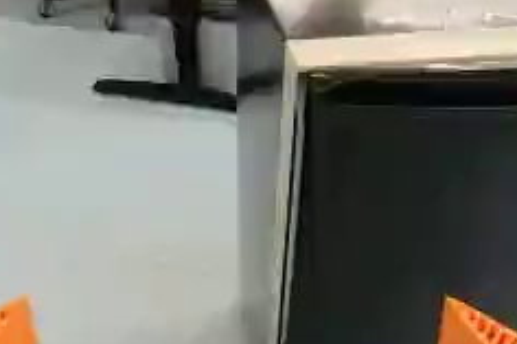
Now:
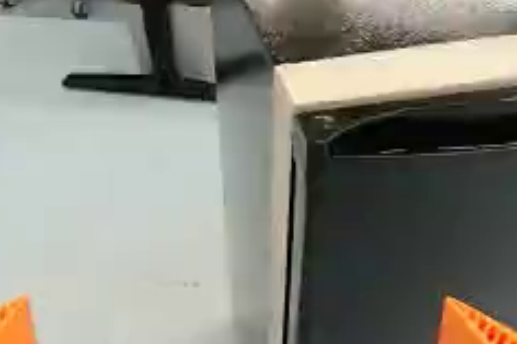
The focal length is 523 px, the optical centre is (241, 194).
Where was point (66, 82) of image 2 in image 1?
[96, 87]
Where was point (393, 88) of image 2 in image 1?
[382, 59]
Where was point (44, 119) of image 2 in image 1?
[73, 120]
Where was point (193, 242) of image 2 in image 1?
[208, 235]
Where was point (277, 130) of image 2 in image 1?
[290, 92]
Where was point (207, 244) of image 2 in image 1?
[220, 238]
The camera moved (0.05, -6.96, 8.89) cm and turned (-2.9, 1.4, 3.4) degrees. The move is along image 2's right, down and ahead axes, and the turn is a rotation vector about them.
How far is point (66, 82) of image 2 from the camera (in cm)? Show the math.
In image 1: (96, 87)
Lens distortion: small
With the camera's turn undone = (96, 87) rotated by (2.9, -1.4, -3.4) degrees = (73, 68)
Shift in y = 68 - 82 = -14 px
Pixels from centre = 68 - 194 = -126 px
Depth = (focal length * move down - pixels from centre * move ahead) / shift = (523 * (-6.96) - (-126) * 8.89) / (-14) = (-3640.08 - (-1120.14)) / (-14) = -2519.94 / (-14) = 180.0 cm
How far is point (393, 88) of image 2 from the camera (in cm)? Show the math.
In image 1: (382, 59)
Lens distortion: small
With the camera's turn undone = (382, 59) rotated by (2.9, -1.4, -3.4) degrees = (361, 23)
Shift in y = 23 - 88 = -65 px
Pixels from centre = 23 - 194 = -171 px
Depth = (focal length * move down - pixels from centre * move ahead) / shift = (523 * (-6.96) - (-171) * 8.89) / (-65) = (-3640.08 - (-1520.19)) / (-65) = -2119.89 / (-65) = 32.6 cm
